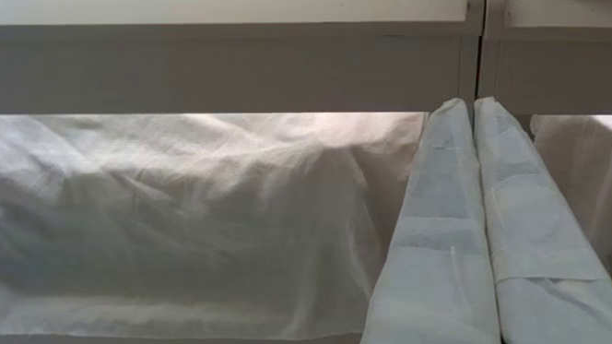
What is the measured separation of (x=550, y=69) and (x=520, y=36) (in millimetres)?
47

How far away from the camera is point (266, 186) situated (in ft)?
2.673

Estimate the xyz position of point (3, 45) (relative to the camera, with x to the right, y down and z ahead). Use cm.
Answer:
(-24.7, -10.6, 54.8)

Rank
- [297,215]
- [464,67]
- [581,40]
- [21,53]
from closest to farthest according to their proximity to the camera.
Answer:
[581,40], [464,67], [21,53], [297,215]

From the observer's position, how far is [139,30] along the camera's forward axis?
51.8 cm

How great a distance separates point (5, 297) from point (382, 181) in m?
0.573

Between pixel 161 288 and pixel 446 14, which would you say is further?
pixel 161 288

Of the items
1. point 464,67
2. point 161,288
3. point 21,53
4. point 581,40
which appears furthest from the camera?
point 161,288

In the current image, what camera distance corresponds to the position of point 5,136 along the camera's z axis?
922mm

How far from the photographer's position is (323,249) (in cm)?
82.8

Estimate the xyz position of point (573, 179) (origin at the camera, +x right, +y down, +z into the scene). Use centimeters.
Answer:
(37.1, 1.1, 78.5)

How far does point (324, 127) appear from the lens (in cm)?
79.8

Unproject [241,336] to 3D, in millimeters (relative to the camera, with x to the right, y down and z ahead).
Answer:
(-87, 230, 880)

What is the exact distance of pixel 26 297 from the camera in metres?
0.953

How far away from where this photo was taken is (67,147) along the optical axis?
901mm

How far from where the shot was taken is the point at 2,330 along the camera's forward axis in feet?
3.086

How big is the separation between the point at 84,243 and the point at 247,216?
0.246 m

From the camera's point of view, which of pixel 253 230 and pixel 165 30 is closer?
pixel 165 30

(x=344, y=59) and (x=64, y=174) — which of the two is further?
(x=64, y=174)

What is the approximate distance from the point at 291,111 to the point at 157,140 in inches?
14.31

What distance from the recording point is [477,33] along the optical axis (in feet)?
1.535

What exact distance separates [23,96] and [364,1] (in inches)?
12.63

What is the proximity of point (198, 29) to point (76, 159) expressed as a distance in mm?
451
